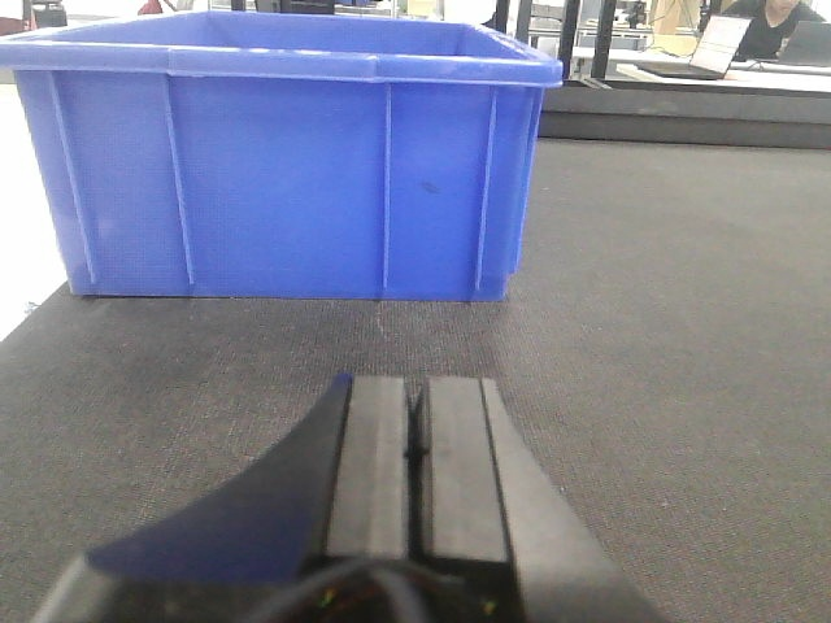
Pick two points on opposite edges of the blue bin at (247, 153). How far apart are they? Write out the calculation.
Physical span ≈ 32.0 cm
Edges: (35, 151), (532, 158)
Span in the image = √((532 - 35)² + (158 - 151)²) = 497 px
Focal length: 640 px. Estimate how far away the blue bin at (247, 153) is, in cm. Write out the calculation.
Depth = focal length × physical span / span in the image = 640 × 32.0 / 497 = 41.2 cm
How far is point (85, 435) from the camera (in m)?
0.321
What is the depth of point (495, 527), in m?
0.076
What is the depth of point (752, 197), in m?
0.774
